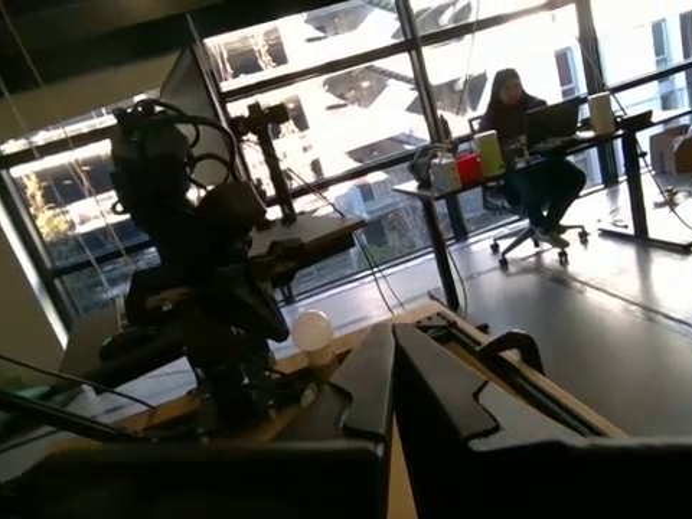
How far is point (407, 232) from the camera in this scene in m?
3.87

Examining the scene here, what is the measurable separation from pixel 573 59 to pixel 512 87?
1.22 meters

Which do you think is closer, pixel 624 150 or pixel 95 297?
pixel 624 150

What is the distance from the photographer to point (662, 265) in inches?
102.66

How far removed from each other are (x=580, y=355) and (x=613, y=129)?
128.8 centimetres

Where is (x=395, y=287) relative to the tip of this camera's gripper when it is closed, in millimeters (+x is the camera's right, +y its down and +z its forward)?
(355, 187, 3320)

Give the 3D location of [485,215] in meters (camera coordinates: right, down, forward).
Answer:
(1.151, -0.363, 3.841)

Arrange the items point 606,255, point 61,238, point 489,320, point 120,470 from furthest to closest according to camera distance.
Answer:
point 61,238 → point 606,255 → point 489,320 → point 120,470

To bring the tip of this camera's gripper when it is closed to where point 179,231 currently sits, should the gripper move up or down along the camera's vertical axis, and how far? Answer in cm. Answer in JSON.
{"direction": "up", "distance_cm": 4.4}

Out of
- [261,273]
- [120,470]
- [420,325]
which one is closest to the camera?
[120,470]

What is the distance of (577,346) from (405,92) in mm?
2399

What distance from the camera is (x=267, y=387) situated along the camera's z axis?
28.86 inches

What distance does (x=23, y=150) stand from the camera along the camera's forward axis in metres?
3.23

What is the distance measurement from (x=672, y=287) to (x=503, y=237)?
4.478 feet

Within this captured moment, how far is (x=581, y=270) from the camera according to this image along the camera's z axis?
9.410 feet

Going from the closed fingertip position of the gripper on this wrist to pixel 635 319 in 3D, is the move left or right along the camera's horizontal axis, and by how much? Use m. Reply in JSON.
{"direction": "right", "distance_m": 1.367}

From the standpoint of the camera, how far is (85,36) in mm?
3066

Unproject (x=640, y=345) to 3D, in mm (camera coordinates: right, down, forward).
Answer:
(1288, 375, 2005)

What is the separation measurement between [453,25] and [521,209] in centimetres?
169.1

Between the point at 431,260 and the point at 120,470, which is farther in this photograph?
the point at 431,260

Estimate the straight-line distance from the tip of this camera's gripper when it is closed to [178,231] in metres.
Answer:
0.36

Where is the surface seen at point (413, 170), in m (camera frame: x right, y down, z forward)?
(0.403, -0.531, 2.794)

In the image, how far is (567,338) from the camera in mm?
2230

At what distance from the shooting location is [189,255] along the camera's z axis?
1.368ft

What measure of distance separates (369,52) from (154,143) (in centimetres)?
353.2

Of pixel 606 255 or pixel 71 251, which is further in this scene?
pixel 71 251

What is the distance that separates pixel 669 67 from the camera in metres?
4.25
